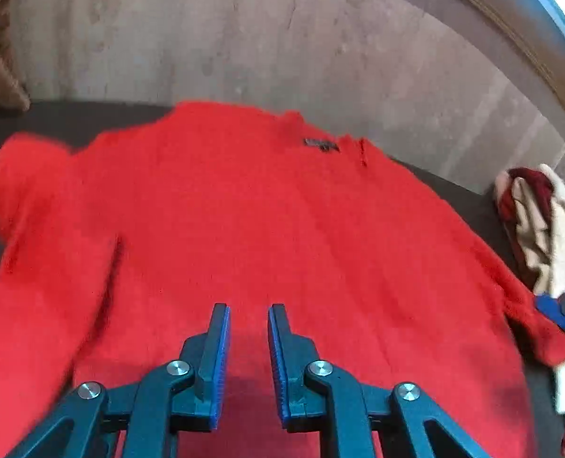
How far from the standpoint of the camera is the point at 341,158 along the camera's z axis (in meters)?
0.324

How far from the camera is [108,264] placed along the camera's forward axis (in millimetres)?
150

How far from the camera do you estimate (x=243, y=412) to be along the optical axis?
0.418ft

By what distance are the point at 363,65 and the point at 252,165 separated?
0.219 meters

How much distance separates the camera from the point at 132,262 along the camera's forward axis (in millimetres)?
164

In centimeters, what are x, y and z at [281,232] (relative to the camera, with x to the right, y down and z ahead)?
(-0.1, 0.3, 22.1)

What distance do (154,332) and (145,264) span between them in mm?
46

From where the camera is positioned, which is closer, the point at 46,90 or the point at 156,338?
the point at 156,338

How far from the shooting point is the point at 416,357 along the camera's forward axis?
181 mm

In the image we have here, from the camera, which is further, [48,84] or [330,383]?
[48,84]

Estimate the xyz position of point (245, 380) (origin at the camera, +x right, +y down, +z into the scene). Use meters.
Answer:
(-0.018, 0.082, 0.140)

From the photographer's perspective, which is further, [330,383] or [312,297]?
[312,297]

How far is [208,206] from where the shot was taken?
216 millimetres

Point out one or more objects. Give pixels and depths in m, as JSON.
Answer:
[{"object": "plain wall", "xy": [254, 37], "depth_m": 0.301}, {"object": "red knitted sweater", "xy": [254, 226], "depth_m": 0.216}]

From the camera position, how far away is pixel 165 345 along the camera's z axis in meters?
0.137

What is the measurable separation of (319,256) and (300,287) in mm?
33

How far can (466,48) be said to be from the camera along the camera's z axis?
0.956 feet

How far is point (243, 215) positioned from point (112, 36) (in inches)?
11.77
